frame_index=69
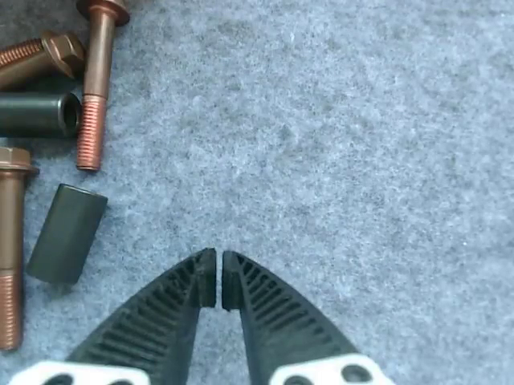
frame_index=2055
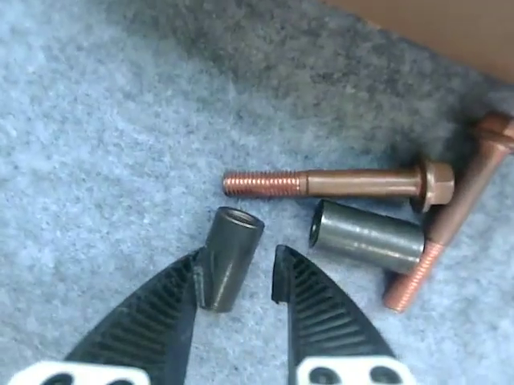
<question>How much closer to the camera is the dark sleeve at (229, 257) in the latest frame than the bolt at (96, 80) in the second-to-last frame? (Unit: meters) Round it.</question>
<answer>0.03 metres</answer>
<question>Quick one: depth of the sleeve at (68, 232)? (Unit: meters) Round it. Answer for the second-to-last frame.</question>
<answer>0.14 metres</answer>
